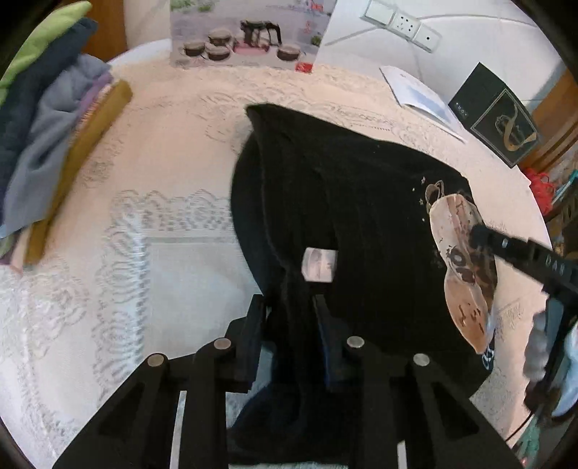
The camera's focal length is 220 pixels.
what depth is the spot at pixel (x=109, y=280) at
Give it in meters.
About 0.109 m.

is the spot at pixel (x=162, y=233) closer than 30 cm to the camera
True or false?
True

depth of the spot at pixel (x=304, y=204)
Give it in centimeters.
Depth: 12.7 cm.

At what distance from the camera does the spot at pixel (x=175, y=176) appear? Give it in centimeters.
Maybe 14.6 cm.

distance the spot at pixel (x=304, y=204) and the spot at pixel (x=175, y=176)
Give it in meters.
My estimate is 0.100 m.

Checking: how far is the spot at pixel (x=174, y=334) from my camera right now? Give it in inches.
About 4.3 in.

